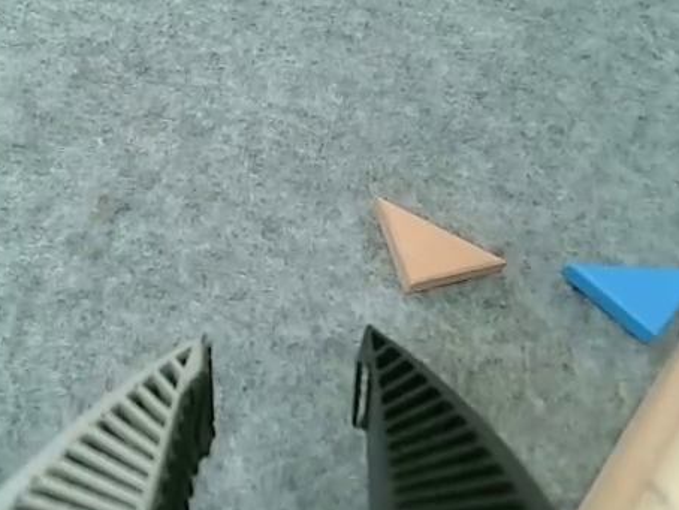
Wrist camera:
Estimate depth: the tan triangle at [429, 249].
Roughly 22.8 centimetres.
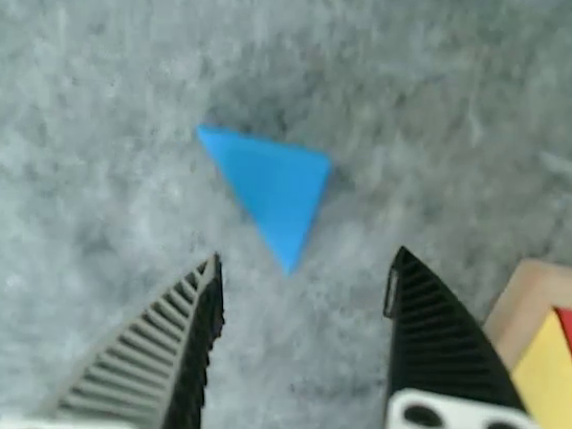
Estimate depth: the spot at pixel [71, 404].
Roughly 7.9 centimetres.
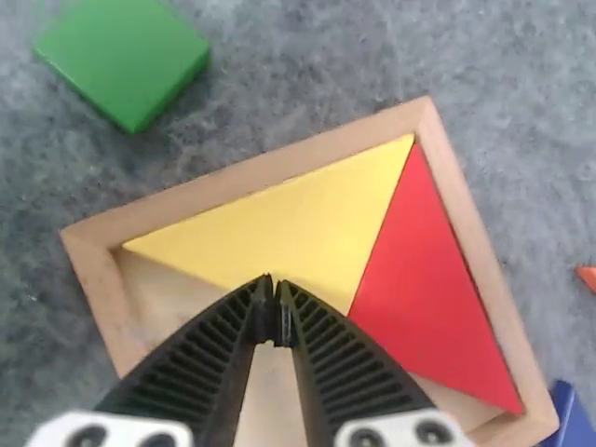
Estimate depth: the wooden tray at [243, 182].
Roughly 14.2 centimetres.
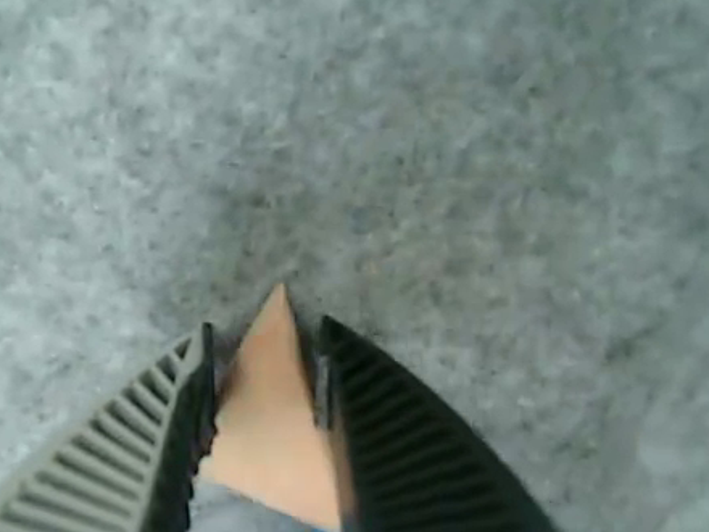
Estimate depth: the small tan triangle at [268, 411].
Roughly 12.3 centimetres.
